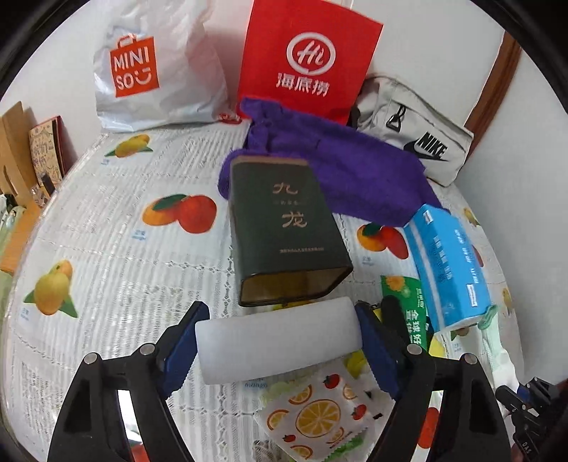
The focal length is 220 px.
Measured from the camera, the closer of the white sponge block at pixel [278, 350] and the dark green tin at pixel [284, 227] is the white sponge block.
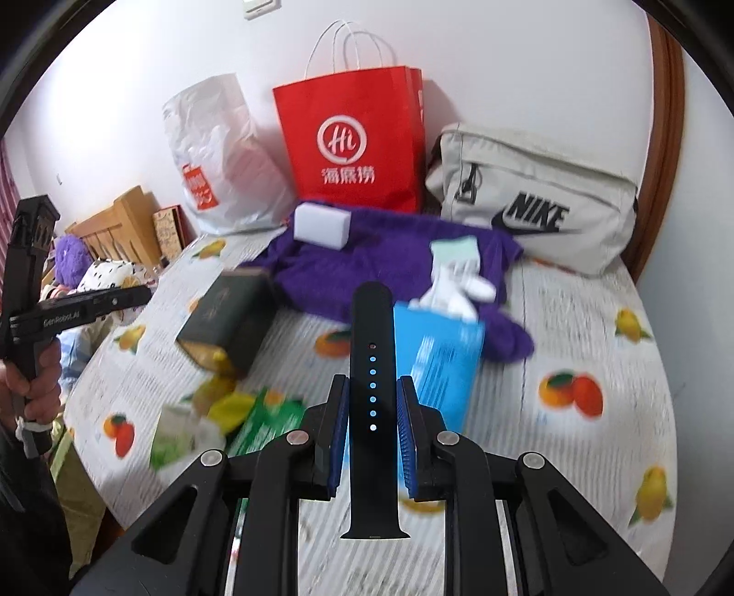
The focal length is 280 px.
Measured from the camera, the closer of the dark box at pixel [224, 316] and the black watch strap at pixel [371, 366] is the black watch strap.
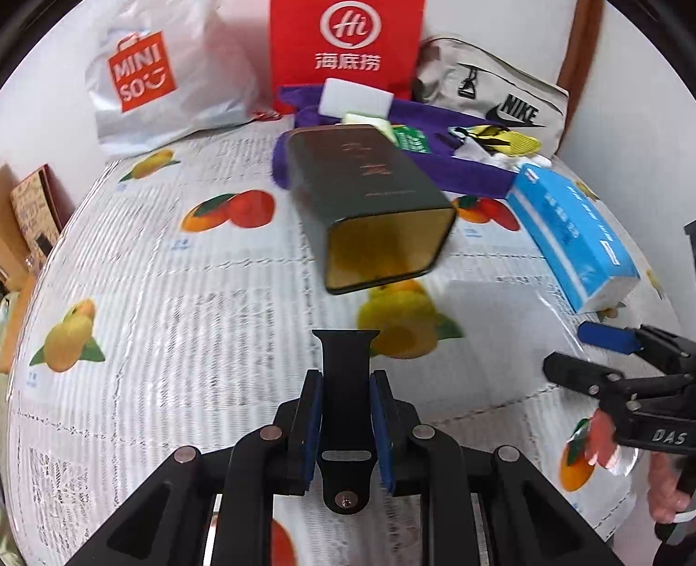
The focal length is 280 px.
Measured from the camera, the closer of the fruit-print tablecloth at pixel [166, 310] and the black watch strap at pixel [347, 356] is the black watch strap.
